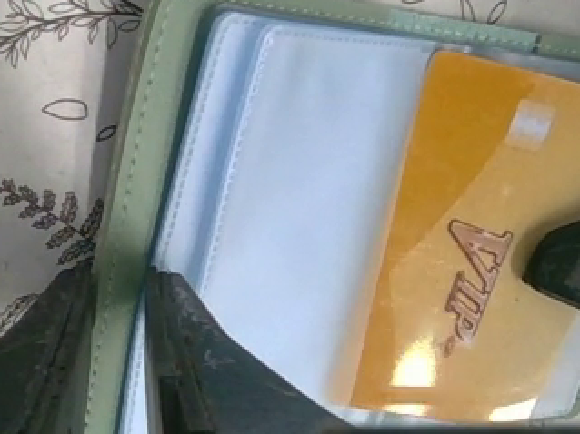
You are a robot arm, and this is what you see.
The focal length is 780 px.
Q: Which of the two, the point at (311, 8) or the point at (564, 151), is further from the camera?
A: point at (564, 151)
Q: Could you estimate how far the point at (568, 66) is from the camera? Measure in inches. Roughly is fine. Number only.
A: 8
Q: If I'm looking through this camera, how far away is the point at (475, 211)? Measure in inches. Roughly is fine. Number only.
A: 7
